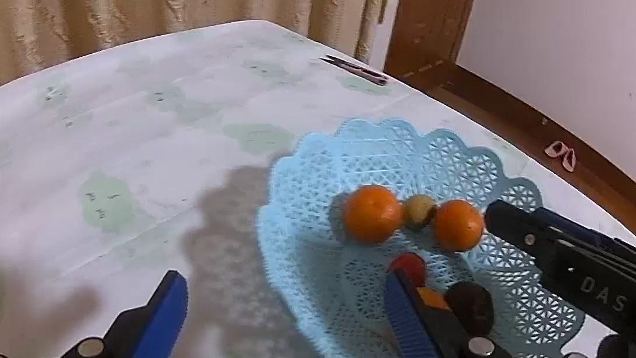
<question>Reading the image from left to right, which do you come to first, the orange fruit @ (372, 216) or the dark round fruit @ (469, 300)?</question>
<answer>the orange fruit</answer>
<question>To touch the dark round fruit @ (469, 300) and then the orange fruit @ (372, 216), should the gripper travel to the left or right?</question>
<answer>left</answer>
